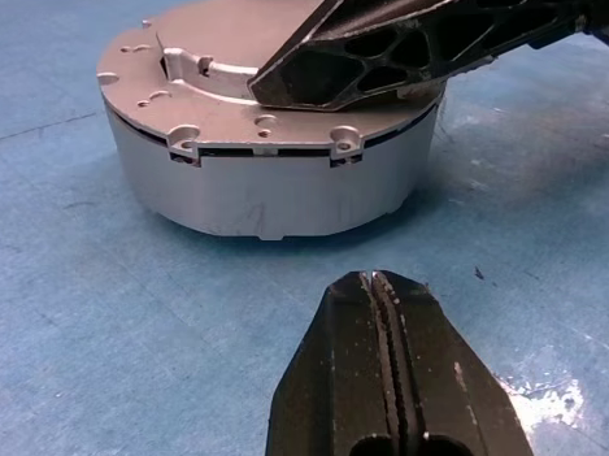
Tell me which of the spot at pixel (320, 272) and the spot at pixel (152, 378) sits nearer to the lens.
The closer one is the spot at pixel (152, 378).

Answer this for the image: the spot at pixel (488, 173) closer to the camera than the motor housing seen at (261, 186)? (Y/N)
N

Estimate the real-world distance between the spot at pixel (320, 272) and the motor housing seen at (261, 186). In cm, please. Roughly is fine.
I get 3 cm.

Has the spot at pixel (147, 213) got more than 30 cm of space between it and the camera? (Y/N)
N

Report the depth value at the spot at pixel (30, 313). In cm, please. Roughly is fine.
Roughly 12 cm.

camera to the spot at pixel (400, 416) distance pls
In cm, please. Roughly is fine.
The depth is 6 cm.

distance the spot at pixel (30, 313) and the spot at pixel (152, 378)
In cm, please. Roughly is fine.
About 4 cm, straight-line.

